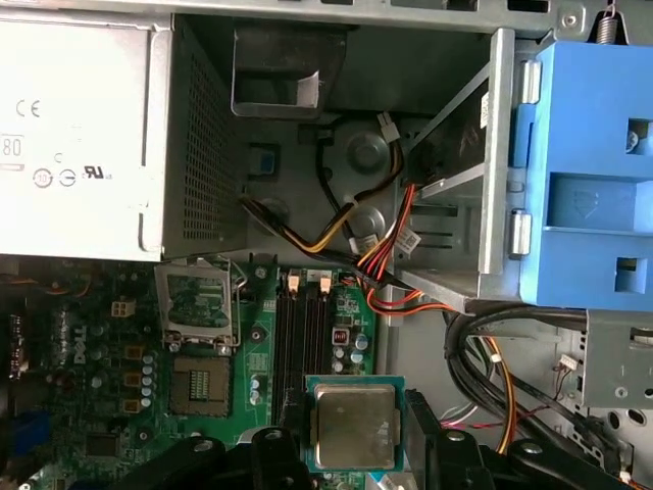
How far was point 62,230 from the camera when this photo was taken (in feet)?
0.437

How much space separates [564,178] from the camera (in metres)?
0.126

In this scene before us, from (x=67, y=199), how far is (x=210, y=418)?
196mm

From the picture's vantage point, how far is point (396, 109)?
0.260 m

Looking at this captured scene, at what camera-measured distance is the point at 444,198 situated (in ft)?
0.770

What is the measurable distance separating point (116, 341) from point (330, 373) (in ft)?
0.485

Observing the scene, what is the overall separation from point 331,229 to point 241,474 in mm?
145

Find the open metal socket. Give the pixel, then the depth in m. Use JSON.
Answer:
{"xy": [201, 383], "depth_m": 0.276}

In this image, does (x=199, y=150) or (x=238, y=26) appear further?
(x=199, y=150)

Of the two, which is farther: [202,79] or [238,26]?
[202,79]

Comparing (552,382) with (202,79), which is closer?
(202,79)

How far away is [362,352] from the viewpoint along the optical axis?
0.275 m

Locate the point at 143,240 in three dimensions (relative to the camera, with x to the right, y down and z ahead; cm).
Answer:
(-6.1, -0.3, 13.4)

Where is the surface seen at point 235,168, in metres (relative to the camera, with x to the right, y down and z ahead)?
(-0.055, -0.049, 0.240)

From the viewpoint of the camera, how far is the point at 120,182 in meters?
0.133

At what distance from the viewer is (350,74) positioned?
7.68 inches

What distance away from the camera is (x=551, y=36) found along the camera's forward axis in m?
0.126

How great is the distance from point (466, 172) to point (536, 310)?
0.069m
